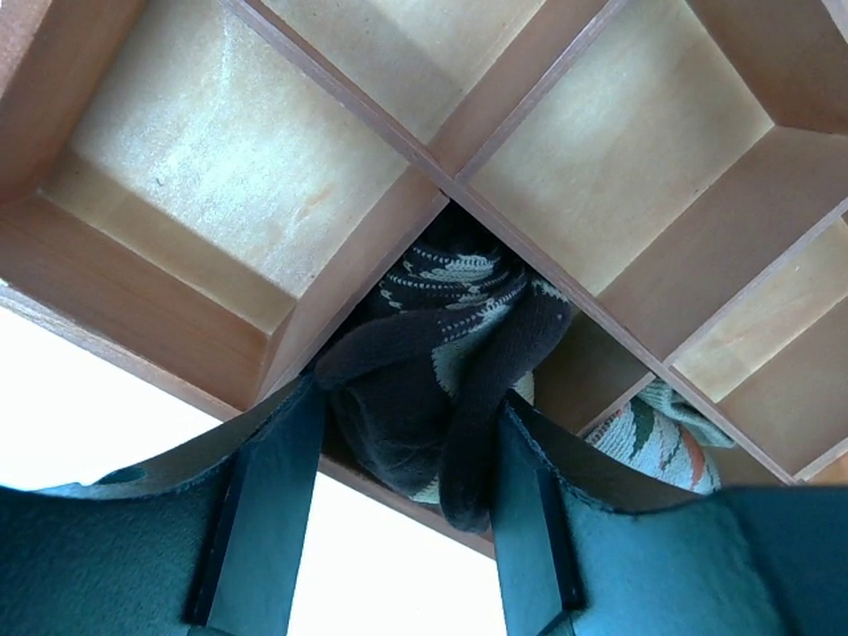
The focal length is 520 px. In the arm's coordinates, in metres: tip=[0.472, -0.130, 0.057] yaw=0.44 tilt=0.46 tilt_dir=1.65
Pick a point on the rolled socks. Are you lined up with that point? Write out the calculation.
Rolled socks: pixel (414, 378)
Going straight down, the gripper lands at: (401, 383)
Gap right in the image ~ 0.002 m
Gap up in the image ~ 0.011 m
Image right, in the arm's axes = (cos(yaw), sin(yaw)) = (cos(0.44), sin(0.44)) = (0.905, 0.426)
Image up, in the arm's axes = (-sin(yaw), cos(yaw)) = (-0.426, 0.905)
Move = gap right * image right + gap up * image up = 0.002 * (0.905, 0.426) + 0.011 * (-0.426, 0.905) = (-0.003, 0.011) m
New position = tip + move = (0.472, -0.130) + (-0.003, 0.011) = (0.469, -0.119) m
Length of the move = sqrt((-0.003)**2 + 0.011**2) = 0.011 m
Lined up (within 0.02 m)? 0.011 < 0.02, so yes
